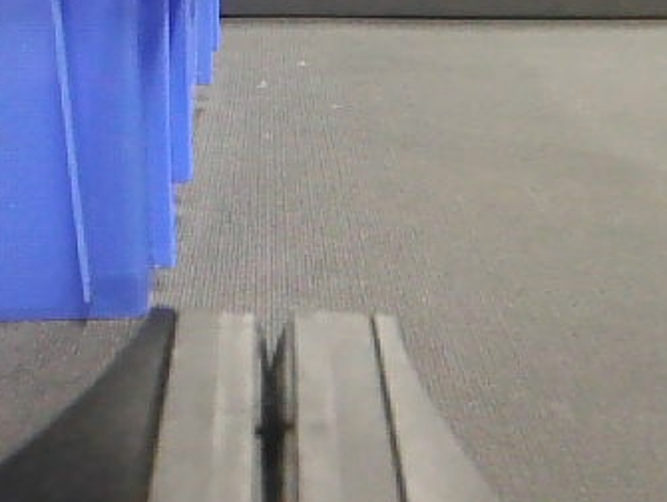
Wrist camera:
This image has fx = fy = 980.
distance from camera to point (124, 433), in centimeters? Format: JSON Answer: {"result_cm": 9}
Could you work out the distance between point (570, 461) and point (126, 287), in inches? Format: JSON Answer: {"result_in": 7}
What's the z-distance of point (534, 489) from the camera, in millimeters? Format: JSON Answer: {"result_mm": 335}
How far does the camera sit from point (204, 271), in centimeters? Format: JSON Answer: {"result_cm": 47}
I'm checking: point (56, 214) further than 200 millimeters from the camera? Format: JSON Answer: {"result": true}
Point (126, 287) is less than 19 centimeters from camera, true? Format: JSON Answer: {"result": false}
